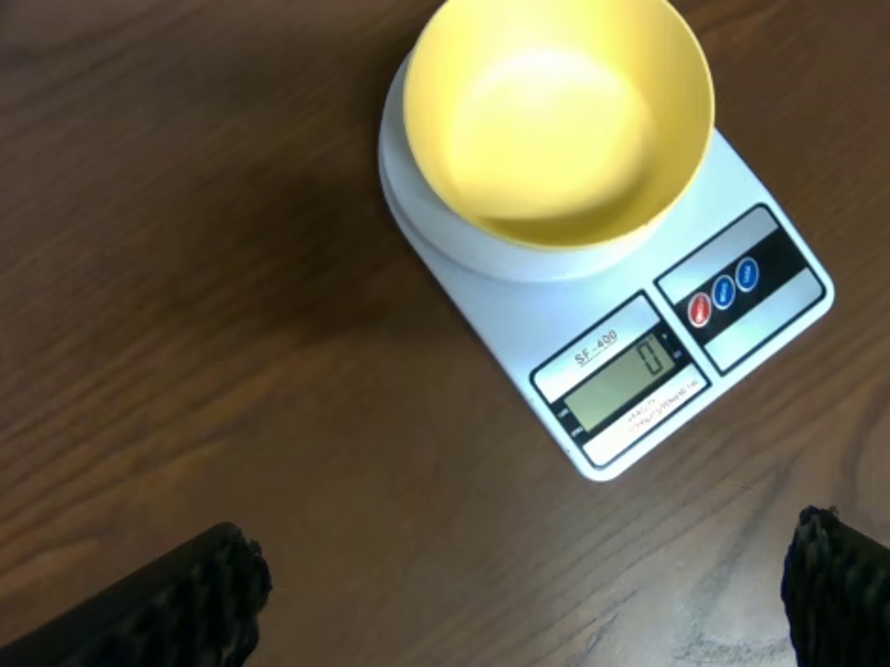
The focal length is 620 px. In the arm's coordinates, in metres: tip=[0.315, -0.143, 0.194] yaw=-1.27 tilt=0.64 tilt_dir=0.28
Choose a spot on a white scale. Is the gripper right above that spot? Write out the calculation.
White scale: at (623, 341)
Spot straight below the gripper: (518, 486)
Gap right in the image ≈ 0.048 m
Gap up in the image ≈ 0.067 m
Image right, in the arm's axes = (cos(yaw), sin(yaw)) = (cos(-1.27), sin(-1.27)) = (0.296, -0.955)
Image up, in the arm's axes = (-sin(yaw), cos(yaw)) = (0.955, 0.296)
Move = gap right · image right + gap up · image up = 0.048 · (0.296, -0.955) + 0.067 · (0.955, 0.296) = (0.078, -0.026) m
Goal = tip + move = (0.315, -0.143) + (0.078, -0.026) = (0.393, -0.169) m
Distance to move = √(0.078² + (-0.026)²) = 0.082 m
Lined up (within 0.02 m)? 0.082 ≥ 0.02, so no
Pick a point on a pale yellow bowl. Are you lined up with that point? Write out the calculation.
Pale yellow bowl: at (560, 91)
Spot straight below the gripper: (518, 486)
Gap right in the image ≈ 0.019 m
Gap up in the image ≈ 0.178 m
Image right, in the arm's axes = (cos(yaw), sin(yaw)) = (cos(-1.27), sin(-1.27)) = (0.296, -0.955)
Image up, in the arm's axes = (-sin(yaw), cos(yaw)) = (0.955, 0.296)
Move = gap right · image right + gap up · image up = 0.019 · (0.296, -0.955) + 0.178 · (0.955, 0.296) = (0.176, 0.035) m
Goal = tip + move = (0.315, -0.143) + (0.176, 0.035) = (0.491, -0.108) m
Distance to move = √(0.176² + 0.035²) = 0.179 m
Lined up (within 0.02 m)? 0.179 ≥ 0.02, so no
